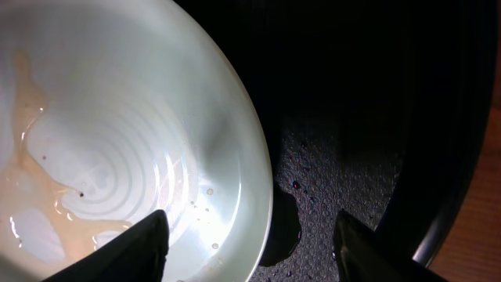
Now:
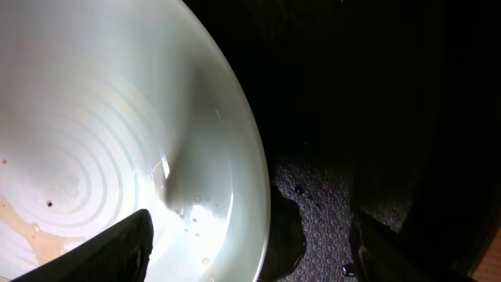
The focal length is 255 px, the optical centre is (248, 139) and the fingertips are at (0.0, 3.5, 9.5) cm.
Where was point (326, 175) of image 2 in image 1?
[319, 174]
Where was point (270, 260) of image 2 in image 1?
[270, 248]
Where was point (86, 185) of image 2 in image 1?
[114, 179]
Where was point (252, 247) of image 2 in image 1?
[254, 240]
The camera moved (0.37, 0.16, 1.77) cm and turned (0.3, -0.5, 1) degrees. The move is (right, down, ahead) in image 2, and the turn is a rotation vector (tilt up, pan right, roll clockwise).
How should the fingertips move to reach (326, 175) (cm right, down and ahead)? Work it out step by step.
In image 1: (319, 174)
Lens distortion: small
With the camera's turn undone = (319, 174) rotated by (-0.3, 0.5, -1) degrees = (322, 174)
Parallax in x = 322 − 326 = -4 px, too small to triangulate
Depth by eye ≈ 9.4 cm
Right of the camera = (x − centre x) × depth / focal length = (326 − 248) × 9.4 / 255 = 2.9 cm
Down from the camera = (y − centre y) × depth / focal length = (175 − 139) × 9.4 / 255 = 1.3 cm
From the fingertips = (right, down, depth) − fingertips = (2.9, 1.3, 9.4) − (0.0, 3.5, 9.5) = (2.9, -2.2, -0.1) cm
If I closed now, would that point be between the fingertips? no
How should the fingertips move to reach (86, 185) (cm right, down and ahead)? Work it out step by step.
In image 1: (114, 179)
Lens distortion: small
With the camera's turn undone = (114, 179) rotated by (-0.3, 0.5, -1) degrees = (117, 182)
Parallax in x = 117 − 86 = 31 px
Pixels from centre = 117 − 248 = -131 px
Depth = (focal length × move right − pixels from centre × move ahead) / parallax = (255 × 0.37 − (-131) × 1.77) / 31 = (94.35 − (-231.87)) / 31 = 326.22 / 31 = 10.5 cm
Right of the camera = (x − centre x) × depth / focal length = (86 − 248) × 10.5 / 255 = -6.7 cm
Down from the camera = (y − centre y) × depth / focal length = (185 − 139) × 10.5 / 255 = 1.9 cm
From the fingertips = (right, down, depth) − fingertips = (-6.7, 1.9, 10.5) − (0.0, 3.5, 9.5) = (-6.7, -1.6, 1.0) cm
If I closed now, would that point be between the fingertips? no
